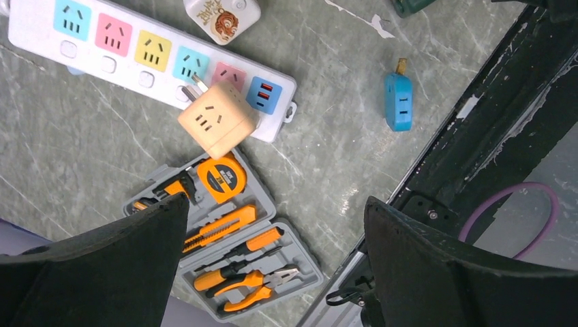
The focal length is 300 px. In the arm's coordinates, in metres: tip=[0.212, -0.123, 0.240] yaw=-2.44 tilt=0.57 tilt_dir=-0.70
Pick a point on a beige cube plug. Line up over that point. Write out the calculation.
Beige cube plug: at (217, 120)
Where the gripper would land: (304, 120)
Error right in the picture: about -0.076 m
Error up in the picture: about 0.015 m
Picture right, in the arm's axes = (cos(yaw), sin(yaw)) = (cos(-2.44), sin(-2.44)) = (-0.764, -0.645)
Picture up, in the arm's axes = (-sin(yaw), cos(yaw)) = (0.645, -0.764)
Move = error right * picture right + error up * picture up = -0.076 * (-0.764, -0.645) + 0.015 * (0.645, -0.764) = (0.068, 0.038) m
Goal = tip + move = (0.212, -0.123) + (0.068, 0.038) = (0.280, -0.085) m
Distance to move = sqrt(0.068^2 + 0.038^2) = 0.078 m
Lined up already (within 0.02 m)? 0.078 >= 0.02, so no
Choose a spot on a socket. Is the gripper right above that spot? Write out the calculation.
Socket: at (75, 20)
Where the gripper would land: (304, 120)
Error right in the picture: about -0.234 m
Error up in the picture: about 0.109 m
Picture right, in the arm's axes = (cos(yaw), sin(yaw)) = (cos(-2.44), sin(-2.44)) = (-0.764, -0.645)
Picture up, in the arm's axes = (-sin(yaw), cos(yaw)) = (0.645, -0.764)
Move = error right * picture right + error up * picture up = -0.234 * (-0.764, -0.645) + 0.109 * (0.645, -0.764) = (0.249, 0.068) m
Goal = tip + move = (0.212, -0.123) + (0.249, 0.068) = (0.461, -0.055) m
Distance to move = sqrt(0.249^2 + 0.068^2) = 0.258 m
Lined up (within 0.02 m)? 0.258 >= 0.02, so no
